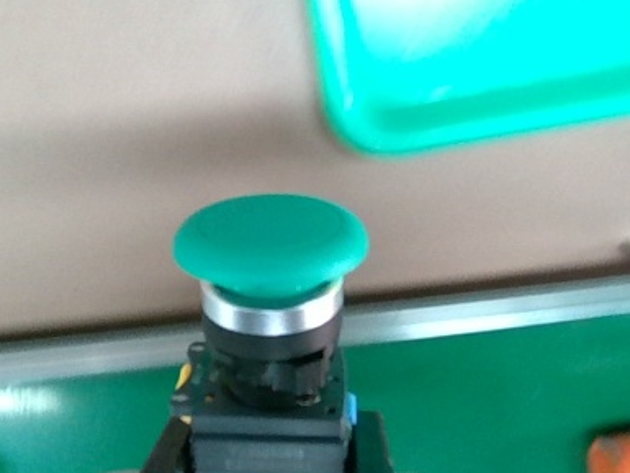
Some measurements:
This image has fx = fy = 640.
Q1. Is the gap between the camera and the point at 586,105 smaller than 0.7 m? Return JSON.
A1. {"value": true}

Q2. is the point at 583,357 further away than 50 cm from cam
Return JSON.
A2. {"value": false}

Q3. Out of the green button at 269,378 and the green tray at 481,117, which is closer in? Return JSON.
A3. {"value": "green button"}

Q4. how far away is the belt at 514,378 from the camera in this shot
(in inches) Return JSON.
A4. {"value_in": 10.2}

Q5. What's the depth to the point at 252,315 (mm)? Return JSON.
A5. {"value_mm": 124}

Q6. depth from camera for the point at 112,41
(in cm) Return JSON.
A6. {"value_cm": 28.5}

